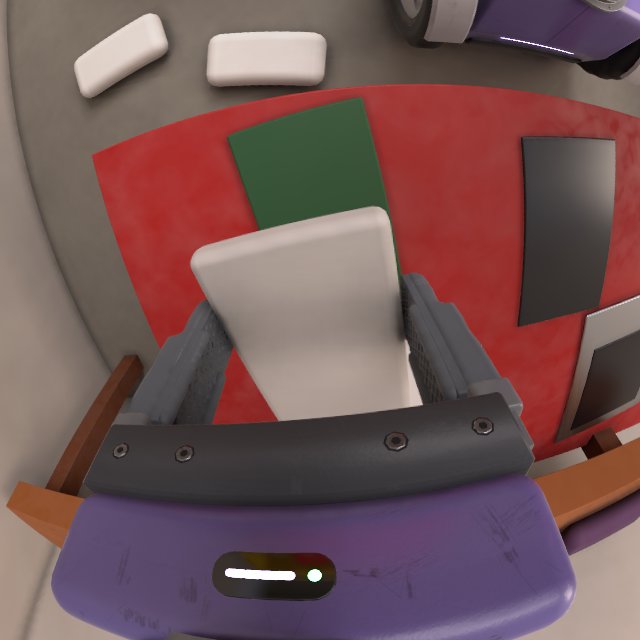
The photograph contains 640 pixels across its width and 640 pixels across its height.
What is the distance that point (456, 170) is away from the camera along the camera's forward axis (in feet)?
0.871

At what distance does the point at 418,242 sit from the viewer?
304 mm

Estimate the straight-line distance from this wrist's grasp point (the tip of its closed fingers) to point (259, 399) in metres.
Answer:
0.290

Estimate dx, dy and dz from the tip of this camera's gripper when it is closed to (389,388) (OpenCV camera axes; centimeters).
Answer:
(4.0, 3.9, 1.4)

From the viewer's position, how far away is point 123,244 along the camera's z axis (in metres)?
0.300

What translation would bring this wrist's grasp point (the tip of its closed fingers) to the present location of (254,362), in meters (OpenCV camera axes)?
(-0.028, 0.024, 0.004)

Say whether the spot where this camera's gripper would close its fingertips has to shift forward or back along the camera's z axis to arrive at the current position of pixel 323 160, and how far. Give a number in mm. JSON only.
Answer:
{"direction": "forward", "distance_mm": 107}

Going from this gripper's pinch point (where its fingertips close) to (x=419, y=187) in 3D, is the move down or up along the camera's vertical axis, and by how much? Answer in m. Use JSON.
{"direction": "up", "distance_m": 0.116}

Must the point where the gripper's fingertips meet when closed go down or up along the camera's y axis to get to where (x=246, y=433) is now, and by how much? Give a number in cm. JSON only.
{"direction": "down", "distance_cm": 2.7}

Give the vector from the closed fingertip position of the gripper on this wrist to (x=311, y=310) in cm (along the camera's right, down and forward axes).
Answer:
(0.0, 0.0, -1.8)

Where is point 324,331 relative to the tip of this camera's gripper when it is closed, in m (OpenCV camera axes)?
(0.006, 0.009, -0.011)

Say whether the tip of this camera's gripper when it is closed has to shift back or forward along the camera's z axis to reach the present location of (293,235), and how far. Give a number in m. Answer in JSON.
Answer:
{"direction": "back", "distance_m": 0.038}

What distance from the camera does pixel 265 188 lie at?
0.273m

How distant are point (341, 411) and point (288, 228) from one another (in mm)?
109

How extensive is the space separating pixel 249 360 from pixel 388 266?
3.14 inches

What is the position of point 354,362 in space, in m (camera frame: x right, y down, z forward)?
(0.016, 0.020, 0.155)

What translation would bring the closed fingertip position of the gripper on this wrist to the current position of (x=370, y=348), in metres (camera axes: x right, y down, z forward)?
(0.027, 0.016, -0.005)

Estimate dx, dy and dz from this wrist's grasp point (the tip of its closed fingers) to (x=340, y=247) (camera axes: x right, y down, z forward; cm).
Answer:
(1.1, -2.2, -3.7)

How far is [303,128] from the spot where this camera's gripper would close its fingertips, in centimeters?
18.1

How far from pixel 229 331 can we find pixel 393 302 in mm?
72
